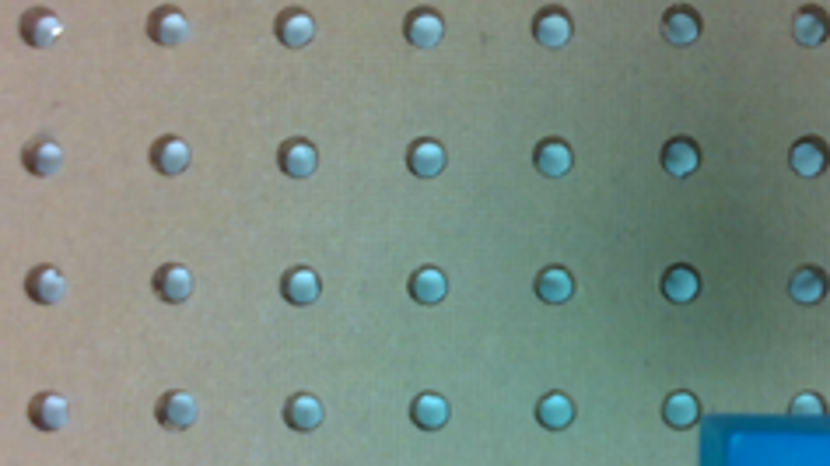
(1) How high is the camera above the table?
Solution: The camera is at 215 mm.
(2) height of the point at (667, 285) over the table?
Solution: Its height is 0 mm.
